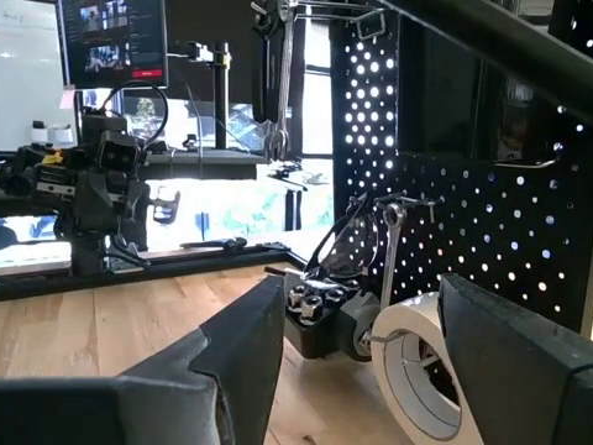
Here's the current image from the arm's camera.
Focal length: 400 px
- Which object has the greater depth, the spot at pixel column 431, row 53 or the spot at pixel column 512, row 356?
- the spot at pixel column 431, row 53
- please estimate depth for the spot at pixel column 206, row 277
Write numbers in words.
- seventy-six centimetres
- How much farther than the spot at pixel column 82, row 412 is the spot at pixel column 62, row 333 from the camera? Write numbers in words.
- fifty-one centimetres
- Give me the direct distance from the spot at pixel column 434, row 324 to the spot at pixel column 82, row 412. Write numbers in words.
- twenty-six centimetres
